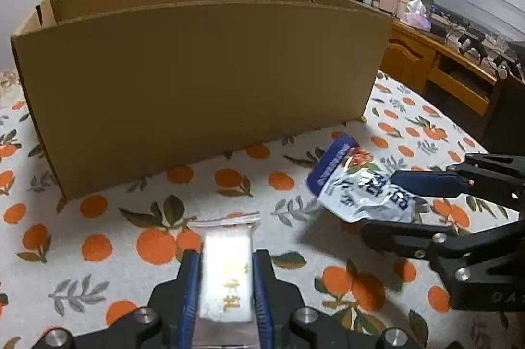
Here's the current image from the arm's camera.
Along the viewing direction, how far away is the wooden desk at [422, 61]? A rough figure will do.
1073mm.
